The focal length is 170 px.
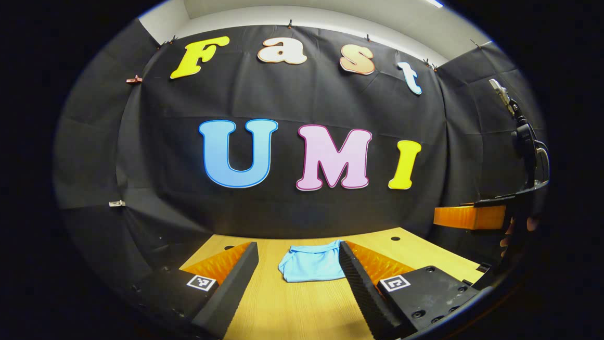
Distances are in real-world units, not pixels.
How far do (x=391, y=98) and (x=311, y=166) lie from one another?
0.608 m

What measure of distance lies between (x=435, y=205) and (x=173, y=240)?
5.198 ft

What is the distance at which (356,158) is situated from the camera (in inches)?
29.34

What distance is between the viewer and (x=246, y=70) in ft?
2.001

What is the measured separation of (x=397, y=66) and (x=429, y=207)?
3.429ft

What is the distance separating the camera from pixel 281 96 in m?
0.660

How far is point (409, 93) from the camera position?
0.742 metres

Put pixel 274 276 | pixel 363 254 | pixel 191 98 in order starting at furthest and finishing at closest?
1. pixel 191 98
2. pixel 274 276
3. pixel 363 254

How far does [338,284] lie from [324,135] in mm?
666

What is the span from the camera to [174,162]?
581 mm

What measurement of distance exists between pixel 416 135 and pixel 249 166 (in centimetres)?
90.3

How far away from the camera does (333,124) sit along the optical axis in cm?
71.7

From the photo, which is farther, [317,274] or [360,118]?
[360,118]

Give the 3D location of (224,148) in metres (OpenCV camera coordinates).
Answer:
(-0.314, -0.098, 0.628)

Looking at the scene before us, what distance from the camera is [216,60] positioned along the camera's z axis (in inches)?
22.19

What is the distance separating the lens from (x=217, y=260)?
0.098m

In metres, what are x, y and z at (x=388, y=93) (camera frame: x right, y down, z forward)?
(0.466, -0.468, 0.730)

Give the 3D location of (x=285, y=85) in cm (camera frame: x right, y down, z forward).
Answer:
(-7.2, -42.3, 65.9)

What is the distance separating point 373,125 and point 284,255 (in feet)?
2.595

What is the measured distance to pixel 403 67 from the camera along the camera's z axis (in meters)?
0.704

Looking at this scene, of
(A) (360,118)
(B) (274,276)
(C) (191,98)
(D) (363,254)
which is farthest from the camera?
(A) (360,118)

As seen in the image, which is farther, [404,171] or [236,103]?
[404,171]

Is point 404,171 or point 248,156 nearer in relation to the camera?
point 248,156
